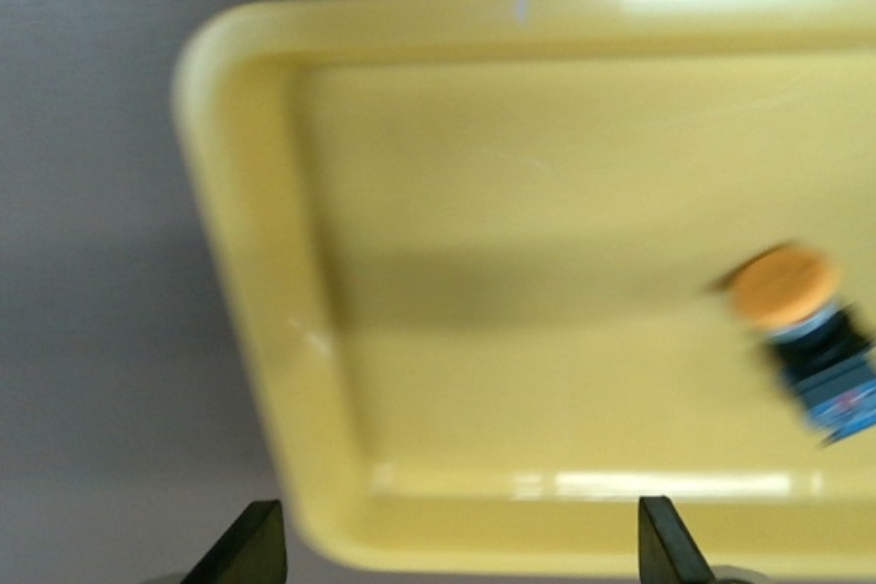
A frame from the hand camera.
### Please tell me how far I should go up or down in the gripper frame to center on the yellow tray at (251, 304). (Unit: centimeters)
Move 4.5 cm up.

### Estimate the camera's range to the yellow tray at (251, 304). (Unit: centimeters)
I'd estimate 23.5 cm.

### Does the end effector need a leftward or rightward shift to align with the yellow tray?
Left.

